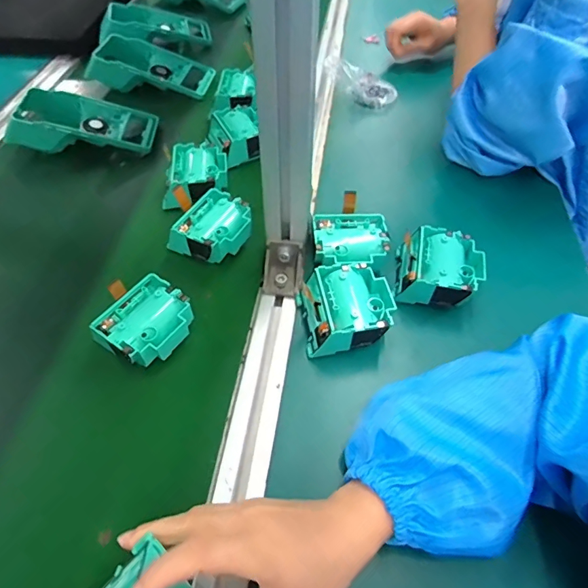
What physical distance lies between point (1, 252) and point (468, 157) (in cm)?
57.6

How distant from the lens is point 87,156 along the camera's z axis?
58.6cm

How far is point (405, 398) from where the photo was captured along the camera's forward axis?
0.309m

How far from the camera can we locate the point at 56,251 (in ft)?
1.734

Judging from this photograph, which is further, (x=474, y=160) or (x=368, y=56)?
(x=368, y=56)

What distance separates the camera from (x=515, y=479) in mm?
274

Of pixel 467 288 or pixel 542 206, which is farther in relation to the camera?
pixel 542 206

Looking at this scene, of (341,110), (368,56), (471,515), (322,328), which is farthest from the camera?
(368,56)

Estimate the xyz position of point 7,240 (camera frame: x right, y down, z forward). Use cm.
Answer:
(-34.6, -6.4, 52.1)

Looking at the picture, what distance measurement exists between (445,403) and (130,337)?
0.259 metres

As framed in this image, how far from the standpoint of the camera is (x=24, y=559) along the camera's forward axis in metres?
0.299

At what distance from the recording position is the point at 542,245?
1.681 ft

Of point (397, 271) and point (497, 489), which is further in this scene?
point (397, 271)

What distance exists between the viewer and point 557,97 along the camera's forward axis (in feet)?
1.345

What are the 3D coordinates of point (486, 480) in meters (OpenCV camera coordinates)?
(0.121, 0.117, 0.272)

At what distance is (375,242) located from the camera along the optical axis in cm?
42.8

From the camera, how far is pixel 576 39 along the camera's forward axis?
384mm

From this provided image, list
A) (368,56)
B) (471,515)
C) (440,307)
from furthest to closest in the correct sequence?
(368,56) > (440,307) > (471,515)

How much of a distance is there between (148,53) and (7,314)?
1.586 feet

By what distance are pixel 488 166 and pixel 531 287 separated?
0.154 meters

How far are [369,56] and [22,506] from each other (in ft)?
2.678

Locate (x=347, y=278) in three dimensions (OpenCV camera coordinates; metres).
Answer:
(0.050, -0.014, 0.400)

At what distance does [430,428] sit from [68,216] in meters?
0.498
